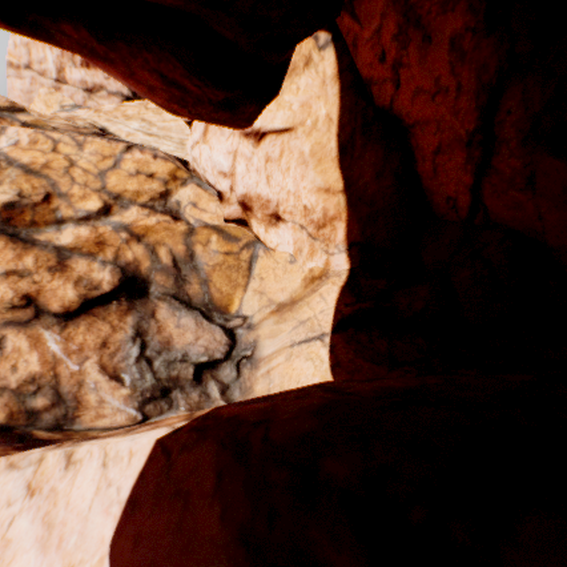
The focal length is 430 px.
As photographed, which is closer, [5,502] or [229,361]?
[5,502]

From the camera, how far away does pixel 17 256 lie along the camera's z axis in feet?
45.5

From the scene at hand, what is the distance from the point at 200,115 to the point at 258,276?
10273 mm

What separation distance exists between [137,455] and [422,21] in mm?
11143

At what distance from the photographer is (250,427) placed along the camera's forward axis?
4506 mm

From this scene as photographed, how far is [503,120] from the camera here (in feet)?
32.3

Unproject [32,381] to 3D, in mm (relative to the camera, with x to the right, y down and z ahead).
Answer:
(-7120, 2786, 12320)

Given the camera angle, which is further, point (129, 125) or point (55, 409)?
point (129, 125)

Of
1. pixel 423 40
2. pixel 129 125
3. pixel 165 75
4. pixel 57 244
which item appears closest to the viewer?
pixel 165 75

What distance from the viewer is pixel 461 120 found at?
1071 cm

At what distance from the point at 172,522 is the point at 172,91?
4.76 meters

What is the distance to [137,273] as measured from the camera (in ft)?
49.7

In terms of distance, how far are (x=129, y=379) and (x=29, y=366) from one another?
274 cm

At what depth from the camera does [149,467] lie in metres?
5.08

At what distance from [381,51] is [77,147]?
11546 millimetres

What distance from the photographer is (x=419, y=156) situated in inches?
486

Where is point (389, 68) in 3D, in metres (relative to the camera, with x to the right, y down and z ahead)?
(2.93, -5.92, 11.76)

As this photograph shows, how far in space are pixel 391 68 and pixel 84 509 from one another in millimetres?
12075

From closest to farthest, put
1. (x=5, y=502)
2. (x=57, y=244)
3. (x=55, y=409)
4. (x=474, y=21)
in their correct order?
(x=5, y=502), (x=474, y=21), (x=55, y=409), (x=57, y=244)

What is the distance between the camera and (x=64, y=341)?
13.2m

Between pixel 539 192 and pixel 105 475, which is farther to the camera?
pixel 539 192

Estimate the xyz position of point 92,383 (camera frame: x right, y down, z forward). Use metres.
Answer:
(-5.68, 3.00, 12.84)

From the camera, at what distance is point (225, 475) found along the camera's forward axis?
4.26m
